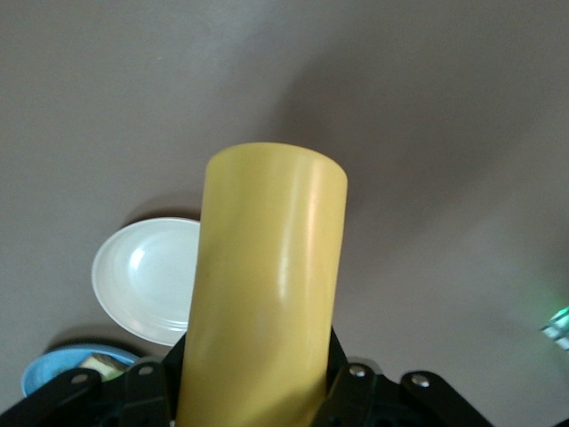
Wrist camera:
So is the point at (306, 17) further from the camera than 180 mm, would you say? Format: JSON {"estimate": true}
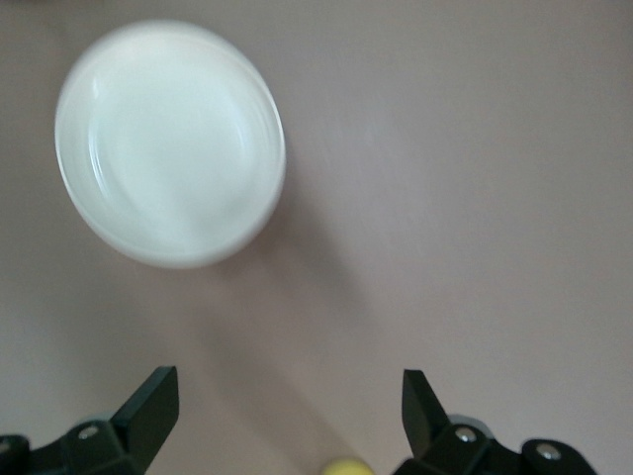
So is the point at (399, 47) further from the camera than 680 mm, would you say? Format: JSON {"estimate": false}
